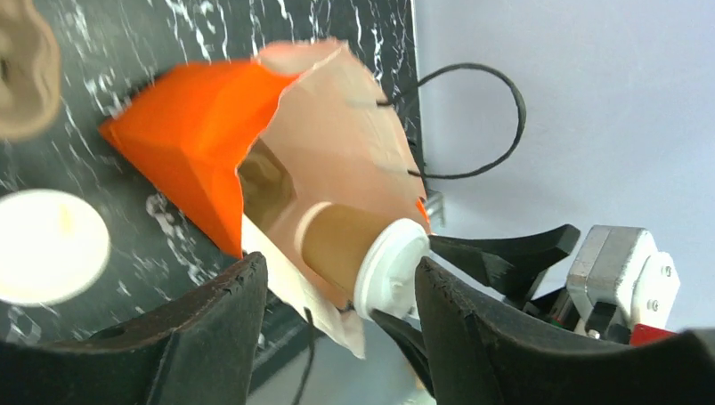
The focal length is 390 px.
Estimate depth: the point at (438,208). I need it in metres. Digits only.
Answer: 0.905
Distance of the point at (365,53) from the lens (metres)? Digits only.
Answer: 0.633
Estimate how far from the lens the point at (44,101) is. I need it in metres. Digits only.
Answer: 0.298
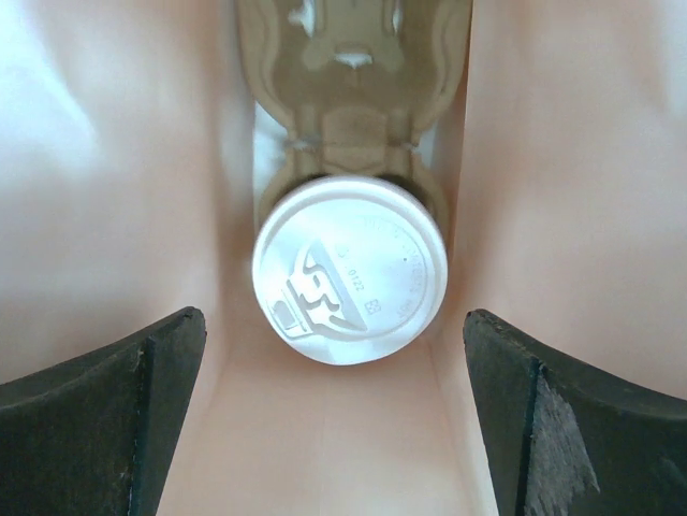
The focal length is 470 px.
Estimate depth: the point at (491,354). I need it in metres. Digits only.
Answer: 0.120
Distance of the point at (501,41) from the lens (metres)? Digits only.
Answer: 0.183
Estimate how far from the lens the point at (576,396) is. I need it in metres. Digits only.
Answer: 0.076
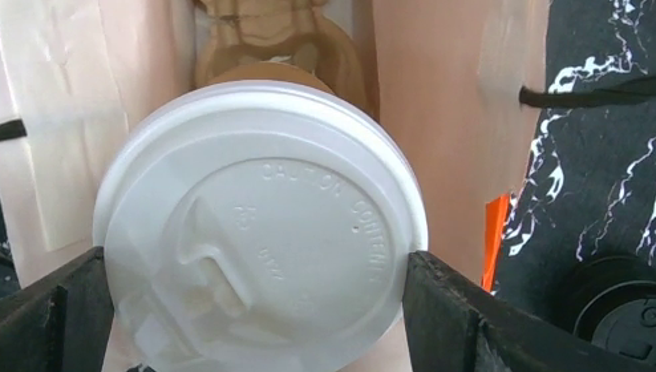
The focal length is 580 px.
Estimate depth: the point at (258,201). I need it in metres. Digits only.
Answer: 0.136
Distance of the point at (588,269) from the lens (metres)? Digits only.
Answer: 0.465
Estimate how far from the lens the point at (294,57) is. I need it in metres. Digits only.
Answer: 0.367
